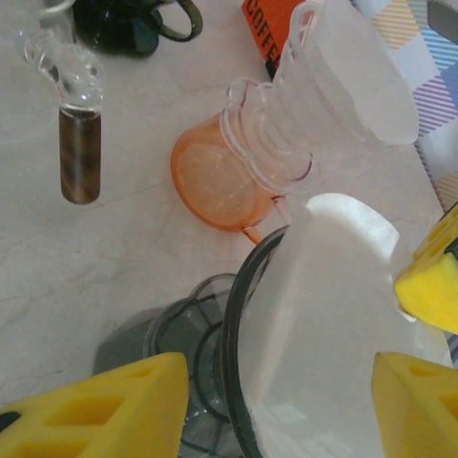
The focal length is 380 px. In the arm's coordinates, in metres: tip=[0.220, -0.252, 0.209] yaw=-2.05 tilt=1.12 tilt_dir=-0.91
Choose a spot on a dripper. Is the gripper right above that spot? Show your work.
Dripper: pixel (245, 157)
Where the gripper would land: (230, 380)
Error right in the image ≈ 0.049 m
Error up in the image ≈ 0.151 m
Image right, in the arm's axes = (cos(yaw), sin(yaw)) = (cos(-2.05), sin(-2.05)) = (-0.461, -0.887)
Image up, in the arm's axes = (-sin(yaw), cos(yaw)) = (0.887, -0.461)
Move = error right · image right + error up · image up = 0.049 · (-0.461, -0.887) + 0.151 · (0.887, -0.461) = (0.111, -0.113) m
New position = tip + move = (0.220, -0.252) + (0.111, -0.113) = (0.331, -0.365) m
Distance to move = √(0.111² + (-0.113)²) = 0.158 m
Lined up (within 0.02 m)? 0.158 ≥ 0.02, so no
